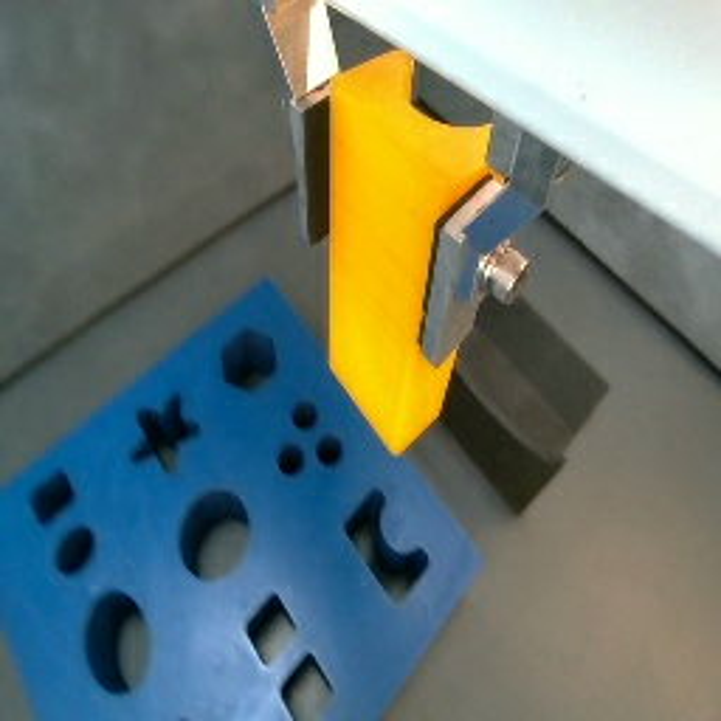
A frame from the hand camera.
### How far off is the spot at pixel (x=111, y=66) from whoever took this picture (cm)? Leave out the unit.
36.9

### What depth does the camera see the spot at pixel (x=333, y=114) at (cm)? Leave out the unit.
13.2

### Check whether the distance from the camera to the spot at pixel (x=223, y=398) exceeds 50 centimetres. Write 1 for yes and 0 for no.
0

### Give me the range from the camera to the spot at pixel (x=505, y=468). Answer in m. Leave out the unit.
0.327

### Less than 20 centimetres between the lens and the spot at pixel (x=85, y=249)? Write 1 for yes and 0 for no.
0

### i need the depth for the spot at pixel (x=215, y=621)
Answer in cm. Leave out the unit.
25.3

